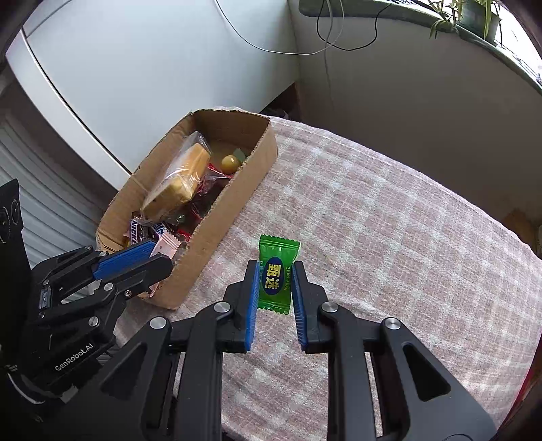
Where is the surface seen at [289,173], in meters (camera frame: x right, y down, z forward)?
(0.024, -0.056, 0.278)

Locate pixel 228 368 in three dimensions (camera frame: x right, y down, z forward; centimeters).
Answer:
(-4.7, 16.6, 17.8)

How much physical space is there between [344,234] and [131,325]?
310mm

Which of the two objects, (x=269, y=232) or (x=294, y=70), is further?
(x=294, y=70)

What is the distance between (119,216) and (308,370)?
32.4 centimetres

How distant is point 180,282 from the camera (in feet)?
0.635

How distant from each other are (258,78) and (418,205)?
50.3 cm

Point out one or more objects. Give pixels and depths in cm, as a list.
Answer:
- blue oval label (276,271): 11.8 cm

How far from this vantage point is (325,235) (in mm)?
232

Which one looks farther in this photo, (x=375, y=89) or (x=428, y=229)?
(x=375, y=89)

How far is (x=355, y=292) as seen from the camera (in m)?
0.197

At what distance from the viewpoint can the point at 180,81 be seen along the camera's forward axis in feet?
1.051

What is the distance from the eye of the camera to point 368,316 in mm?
182

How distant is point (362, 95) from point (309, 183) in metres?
0.483

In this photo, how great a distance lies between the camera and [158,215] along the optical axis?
8.80 inches

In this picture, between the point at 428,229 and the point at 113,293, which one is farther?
the point at 428,229

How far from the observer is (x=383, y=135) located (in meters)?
0.601

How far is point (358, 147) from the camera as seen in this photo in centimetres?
28.2
